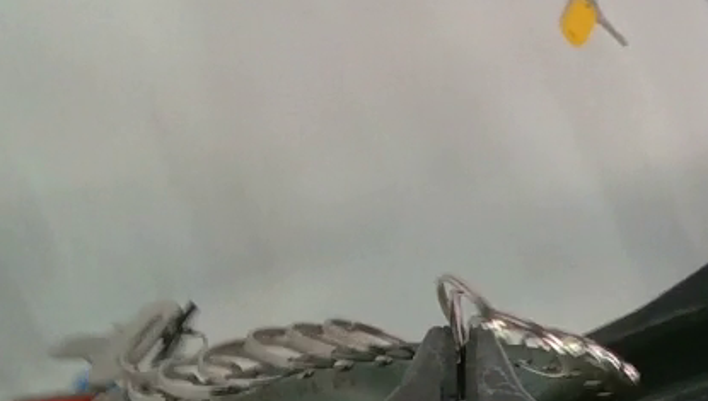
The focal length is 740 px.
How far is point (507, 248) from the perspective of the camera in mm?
376

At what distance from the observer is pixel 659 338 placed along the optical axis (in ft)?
0.59

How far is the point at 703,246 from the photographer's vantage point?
1.607ft

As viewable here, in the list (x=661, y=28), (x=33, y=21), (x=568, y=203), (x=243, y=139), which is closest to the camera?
(x=33, y=21)

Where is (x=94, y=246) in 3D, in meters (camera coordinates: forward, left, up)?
(0.266, 0.086, -0.016)

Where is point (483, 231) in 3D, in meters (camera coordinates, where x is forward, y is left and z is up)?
(0.371, -0.067, -0.016)

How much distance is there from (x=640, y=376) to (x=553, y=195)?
0.24 m

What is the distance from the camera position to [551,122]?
17.58 inches

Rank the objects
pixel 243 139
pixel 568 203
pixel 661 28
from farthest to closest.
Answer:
pixel 661 28 → pixel 568 203 → pixel 243 139

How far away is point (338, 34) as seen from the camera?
0.38 metres

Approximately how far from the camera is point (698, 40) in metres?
0.62

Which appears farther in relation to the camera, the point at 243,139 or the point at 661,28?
the point at 661,28

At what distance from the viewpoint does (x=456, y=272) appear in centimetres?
35.0

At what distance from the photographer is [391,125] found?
14.51 inches

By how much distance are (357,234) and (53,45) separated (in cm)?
13.5

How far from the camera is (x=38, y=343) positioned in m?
0.24

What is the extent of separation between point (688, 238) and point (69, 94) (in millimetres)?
390

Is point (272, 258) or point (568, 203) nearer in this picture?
point (272, 258)

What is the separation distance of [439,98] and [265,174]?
123mm

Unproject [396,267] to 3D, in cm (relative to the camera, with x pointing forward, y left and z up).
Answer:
(33.1, -2.0, -3.0)

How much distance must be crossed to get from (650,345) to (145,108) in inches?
8.18

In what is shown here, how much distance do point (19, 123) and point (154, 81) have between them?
5.4cm
